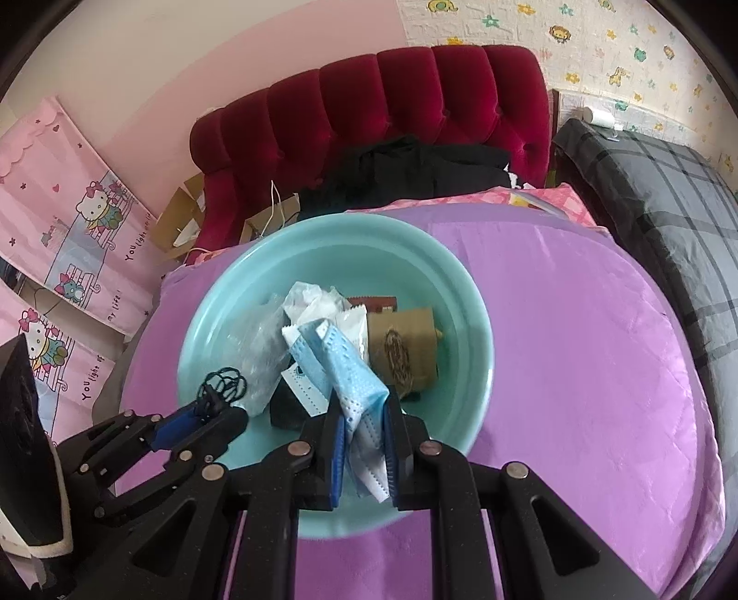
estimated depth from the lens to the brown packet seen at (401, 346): 227 millimeters.
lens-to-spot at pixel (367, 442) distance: 106 millimeters.
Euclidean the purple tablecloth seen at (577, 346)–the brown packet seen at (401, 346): 181 millimeters.
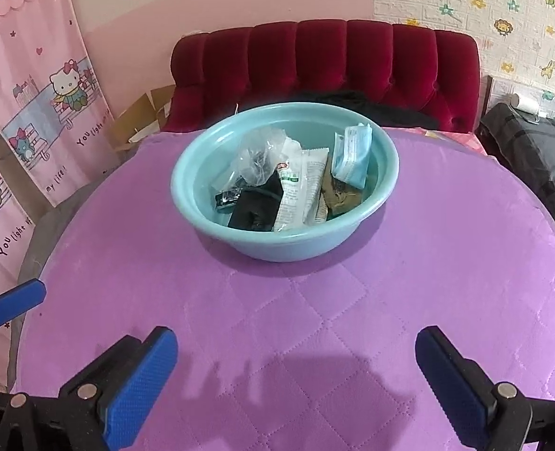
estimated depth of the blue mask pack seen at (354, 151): 328 millimeters.
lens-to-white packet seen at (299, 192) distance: 342 millimeters.
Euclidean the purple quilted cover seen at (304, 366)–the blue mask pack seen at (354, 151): 244 millimeters.
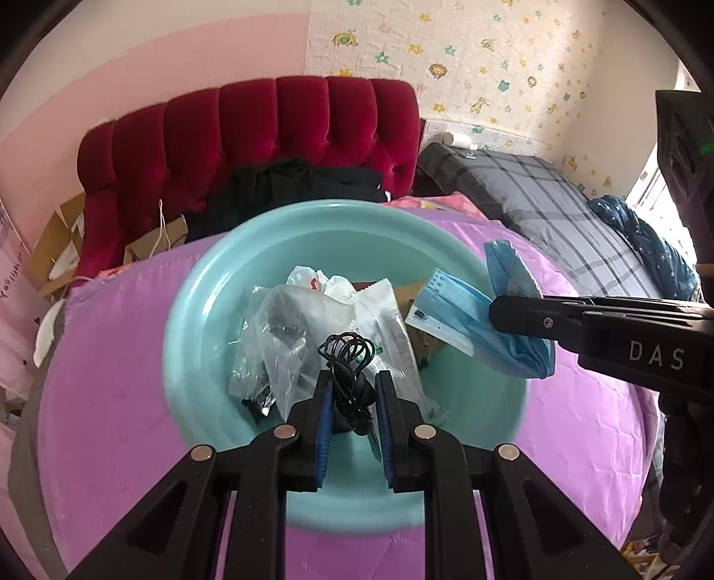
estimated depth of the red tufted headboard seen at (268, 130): 701 millimeters.
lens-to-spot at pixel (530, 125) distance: 1151 millimeters.
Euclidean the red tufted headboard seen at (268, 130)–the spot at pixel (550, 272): 845 millimeters.
